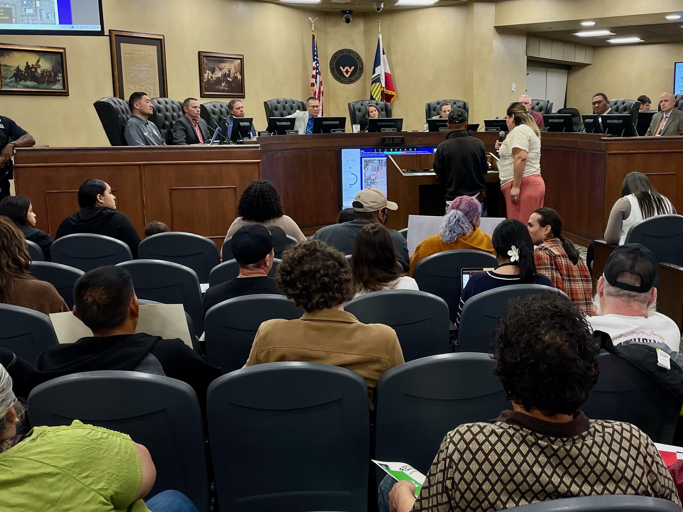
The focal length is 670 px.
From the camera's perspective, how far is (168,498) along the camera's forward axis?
5.11 feet

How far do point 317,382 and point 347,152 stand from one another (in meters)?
6.27

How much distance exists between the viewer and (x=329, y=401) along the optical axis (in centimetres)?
175

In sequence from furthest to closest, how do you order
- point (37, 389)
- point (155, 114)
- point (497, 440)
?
point (155, 114) > point (37, 389) > point (497, 440)

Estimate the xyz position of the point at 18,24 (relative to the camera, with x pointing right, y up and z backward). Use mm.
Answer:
(-3119, 2237, -6506)

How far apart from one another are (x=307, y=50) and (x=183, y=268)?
940 cm

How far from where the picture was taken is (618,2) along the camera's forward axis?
1025cm

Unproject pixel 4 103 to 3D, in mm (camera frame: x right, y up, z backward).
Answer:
(-4048, 1832, -8101)

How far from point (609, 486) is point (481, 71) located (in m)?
11.3

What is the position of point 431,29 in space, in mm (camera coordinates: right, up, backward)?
(1578, 3981, -11849)

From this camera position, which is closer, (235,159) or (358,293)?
(358,293)

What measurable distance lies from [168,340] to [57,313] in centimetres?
60

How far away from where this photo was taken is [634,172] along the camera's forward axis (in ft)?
15.7

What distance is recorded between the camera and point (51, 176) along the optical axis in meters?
5.83

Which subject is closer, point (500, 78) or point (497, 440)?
point (497, 440)

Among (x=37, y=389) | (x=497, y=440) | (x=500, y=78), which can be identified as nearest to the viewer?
(x=497, y=440)

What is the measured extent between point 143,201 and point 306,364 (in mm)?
4647

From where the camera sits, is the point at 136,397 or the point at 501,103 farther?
the point at 501,103

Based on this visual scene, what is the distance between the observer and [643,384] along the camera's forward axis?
186 cm

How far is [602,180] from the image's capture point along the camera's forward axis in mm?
6632

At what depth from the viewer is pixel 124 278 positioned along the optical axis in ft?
6.40

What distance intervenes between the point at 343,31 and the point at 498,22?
106 inches

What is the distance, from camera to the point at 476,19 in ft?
37.6
